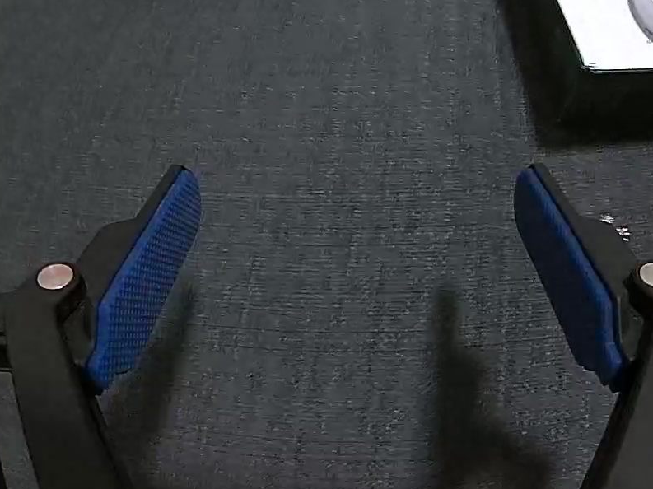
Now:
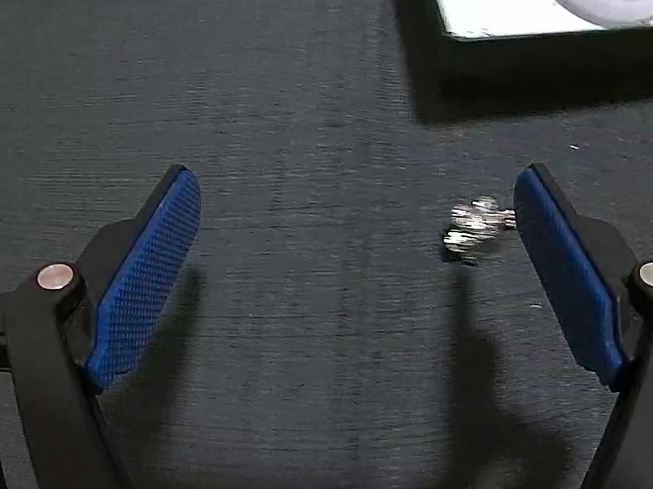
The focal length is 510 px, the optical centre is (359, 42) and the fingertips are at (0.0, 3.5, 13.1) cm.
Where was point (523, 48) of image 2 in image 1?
[631, 83]
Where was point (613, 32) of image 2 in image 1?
out of view
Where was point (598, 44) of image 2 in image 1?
out of view
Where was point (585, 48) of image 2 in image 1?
out of view
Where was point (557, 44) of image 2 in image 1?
out of view
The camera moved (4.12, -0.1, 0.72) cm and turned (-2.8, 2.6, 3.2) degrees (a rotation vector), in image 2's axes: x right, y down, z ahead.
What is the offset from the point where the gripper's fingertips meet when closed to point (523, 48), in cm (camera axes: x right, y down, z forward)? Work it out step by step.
Same point in image 1: (631, 83)
Lens distortion: too large to triangulate
Estimated depth ~ 16.1 cm
Right of the camera ~ 5.4 cm
Down from the camera ~ 0.2 cm
Offset = (right, down, depth) - fingertips = (5.4, 0.2, 16.1) - (0.0, 3.5, 13.1) = (5.4, -3.3, 3.0) cm
Would closing now pinch that exact spot? no
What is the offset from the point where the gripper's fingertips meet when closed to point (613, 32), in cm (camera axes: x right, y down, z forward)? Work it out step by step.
Same point in image 1: out of view, so can't triangulate
Estimated depth ~ 15.8 cm
Right of the camera ~ 8.7 cm
Down from the camera ~ -0.4 cm
Offset = (right, down, depth) - fingertips = (8.7, -0.4, 15.8) - (0.0, 3.5, 13.1) = (8.7, -3.9, 2.7) cm
Would closing now pinch that exact spot? no
